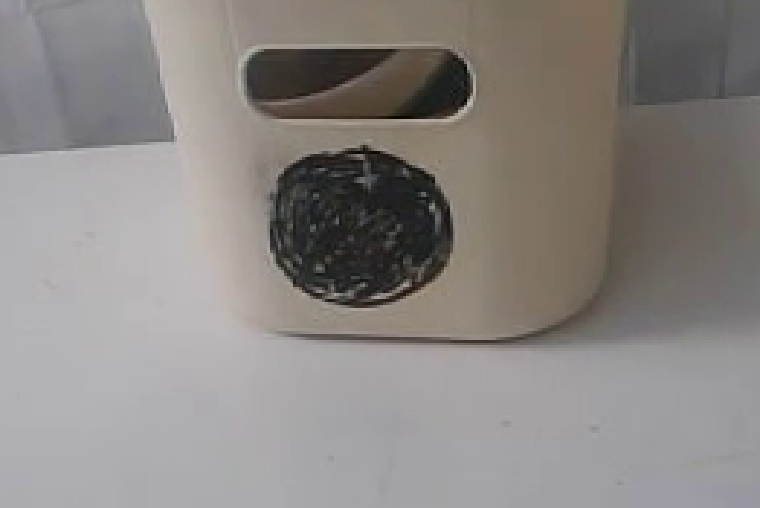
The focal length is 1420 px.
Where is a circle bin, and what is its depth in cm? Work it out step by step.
Location: (456, 224)
Edge pixels: (160, 75), (619, 75)
Span in pixels = 619 - 160 = 459 px
Actual span ≈ 15.7 cm
Distance = focal length · actual span / span in pixels = 1420 · 15.7 / 459 = 48.6 cm
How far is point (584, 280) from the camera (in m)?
0.522
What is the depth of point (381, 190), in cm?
48.9
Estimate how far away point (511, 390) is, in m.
0.498
